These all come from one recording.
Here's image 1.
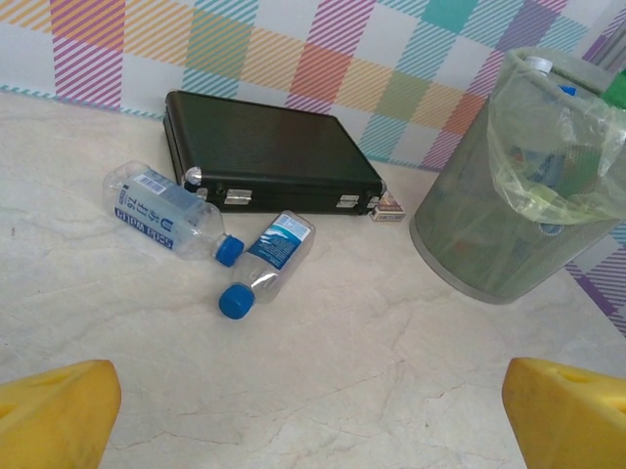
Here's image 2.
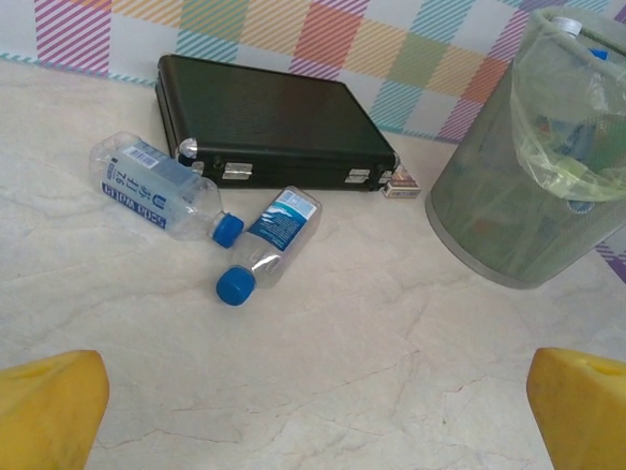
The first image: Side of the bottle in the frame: left.
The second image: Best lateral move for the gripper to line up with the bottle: left.
